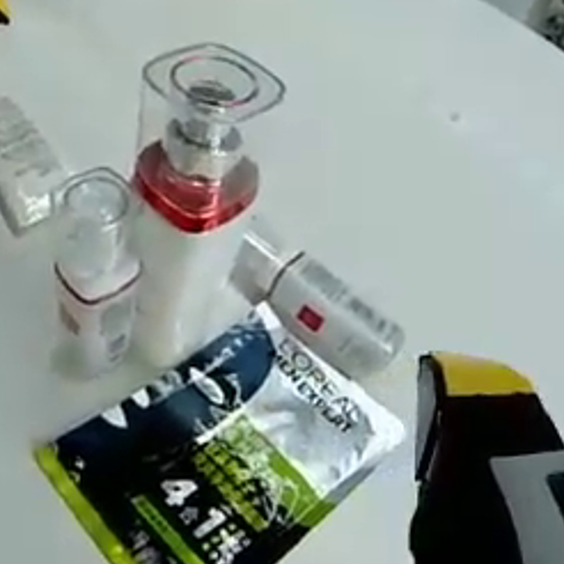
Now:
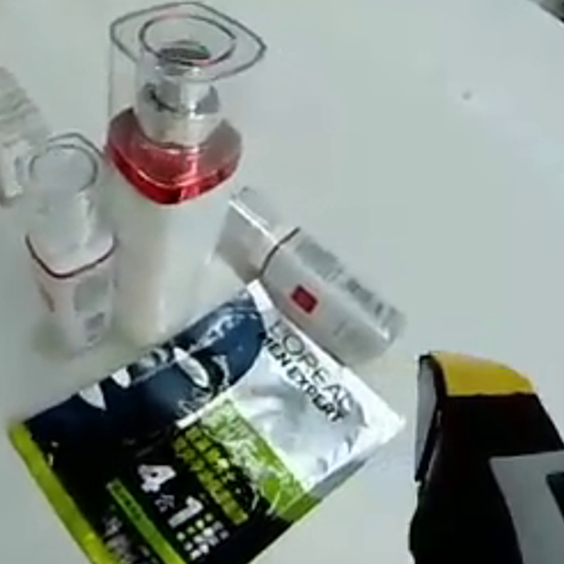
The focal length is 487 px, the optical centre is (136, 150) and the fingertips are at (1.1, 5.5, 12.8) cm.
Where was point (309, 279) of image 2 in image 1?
[315, 299]
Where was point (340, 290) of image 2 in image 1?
[344, 309]
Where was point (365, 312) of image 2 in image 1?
[369, 329]
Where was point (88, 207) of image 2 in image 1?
[117, 236]
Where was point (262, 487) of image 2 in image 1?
[280, 496]
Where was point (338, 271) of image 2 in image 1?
[342, 292]
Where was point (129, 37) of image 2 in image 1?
[161, 77]
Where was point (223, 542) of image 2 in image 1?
[246, 549]
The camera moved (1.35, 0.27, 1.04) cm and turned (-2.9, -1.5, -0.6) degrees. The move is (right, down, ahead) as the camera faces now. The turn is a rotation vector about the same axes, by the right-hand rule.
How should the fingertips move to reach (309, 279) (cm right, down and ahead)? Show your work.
In image 1: (315, 299)
Lens distortion: too large to triangulate
Depth ≈ 23.5 cm
Right of the camera ≈ 9.0 cm
Down from the camera ≈ 6.7 cm
Offset = (right, down, depth) - fingertips = (9.0, 6.7, 23.5) - (1.1, 5.5, 12.8) = (7.9, 1.2, 10.7) cm
Would the fingertips close on that exact spot? no
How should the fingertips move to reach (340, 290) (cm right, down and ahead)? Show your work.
In image 1: (344, 309)
Lens distortion: too large to triangulate
Depth ≈ 22.7 cm
Right of the camera ≈ 10.5 cm
Down from the camera ≈ 7.2 cm
Offset = (right, down, depth) - fingertips = (10.5, 7.2, 22.7) - (1.1, 5.5, 12.8) = (9.4, 1.7, 9.9) cm
Would the fingertips close on that exact spot? no
